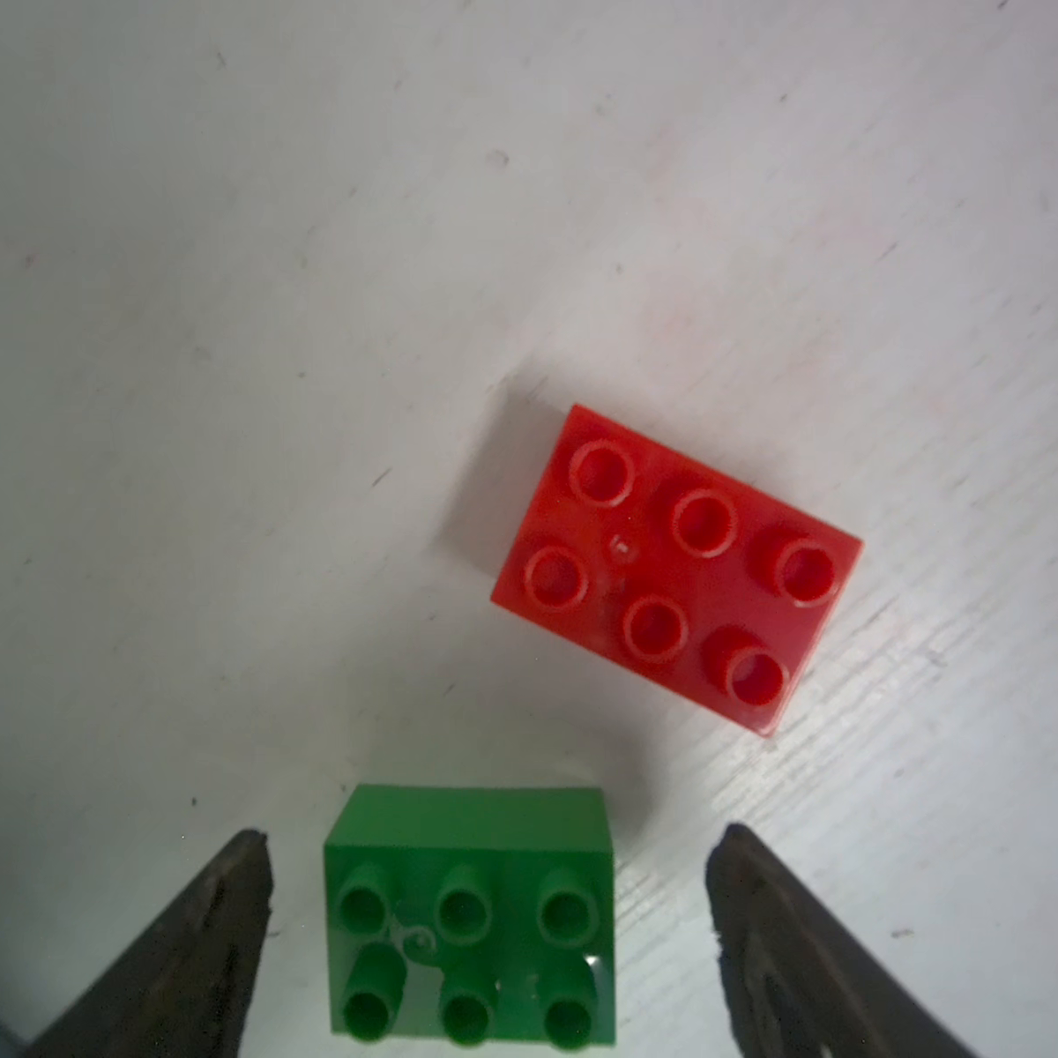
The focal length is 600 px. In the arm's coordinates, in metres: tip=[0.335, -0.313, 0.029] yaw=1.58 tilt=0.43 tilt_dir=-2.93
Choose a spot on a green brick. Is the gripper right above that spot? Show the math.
Green brick: at (471, 916)
Going straight down, the gripper lands at: (496, 856)
Gap right in the image ≈ -0.003 m
Gap up in the image ≈ -0.008 m
Image right, in the arm's axes = (cos(yaw), sin(yaw)) = (cos(1.58), sin(1.58)) = (-0.009, 1.000)
Image up, in the arm's axes = (-sin(yaw), cos(yaw)) = (-1.000, -0.009)
Move = gap right × image right + gap up × image up = -0.003 × (-0.009, 1.000) + (-0.008) × (-1.000, -0.009) = (0.008, -0.003) m
Goal = tip + move = (0.335, -0.313) + (0.008, -0.003) = (0.343, -0.316) m
Distance to move = √(0.008² + (-0.003)²) = 0.009 m
Lined up (within 0.02 m)? 0.009 < 0.02, so yes
